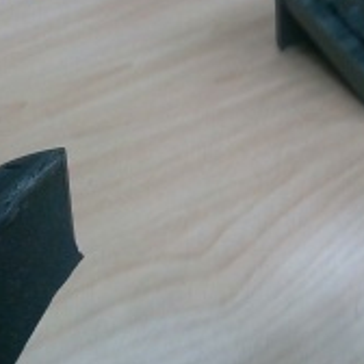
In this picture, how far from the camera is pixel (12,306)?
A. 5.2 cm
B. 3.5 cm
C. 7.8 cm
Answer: C
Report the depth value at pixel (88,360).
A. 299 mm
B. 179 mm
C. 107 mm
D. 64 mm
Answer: B
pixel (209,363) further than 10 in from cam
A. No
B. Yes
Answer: A
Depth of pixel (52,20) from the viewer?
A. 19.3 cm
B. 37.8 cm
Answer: B
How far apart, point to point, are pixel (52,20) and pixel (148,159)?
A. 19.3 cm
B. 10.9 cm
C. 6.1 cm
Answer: A
